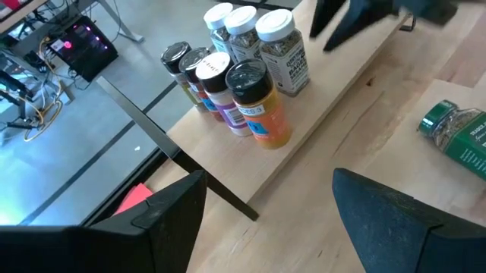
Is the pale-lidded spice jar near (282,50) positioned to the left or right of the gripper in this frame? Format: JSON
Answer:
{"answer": "right"}
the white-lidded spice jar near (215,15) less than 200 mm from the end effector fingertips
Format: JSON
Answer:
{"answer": false}
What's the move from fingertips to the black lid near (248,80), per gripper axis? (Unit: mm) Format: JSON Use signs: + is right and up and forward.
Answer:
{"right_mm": -7, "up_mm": 28, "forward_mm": 143}
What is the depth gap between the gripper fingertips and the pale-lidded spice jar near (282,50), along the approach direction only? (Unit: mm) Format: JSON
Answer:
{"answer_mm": 208}
